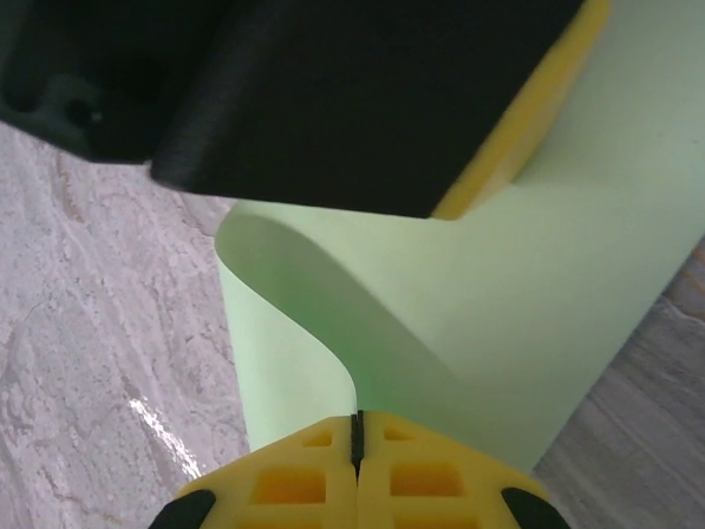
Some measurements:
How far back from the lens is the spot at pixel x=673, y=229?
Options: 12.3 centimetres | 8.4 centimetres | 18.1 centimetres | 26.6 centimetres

8.4 centimetres

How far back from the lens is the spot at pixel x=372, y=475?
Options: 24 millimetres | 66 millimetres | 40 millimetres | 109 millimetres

66 millimetres

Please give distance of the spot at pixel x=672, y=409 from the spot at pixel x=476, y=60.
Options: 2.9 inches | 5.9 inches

2.9 inches

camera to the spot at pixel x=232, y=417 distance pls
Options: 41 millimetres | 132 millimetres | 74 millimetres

132 millimetres

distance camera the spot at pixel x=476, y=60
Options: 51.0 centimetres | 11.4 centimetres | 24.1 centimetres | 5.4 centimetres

5.4 centimetres

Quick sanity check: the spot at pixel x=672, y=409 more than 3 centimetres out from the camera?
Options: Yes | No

Yes

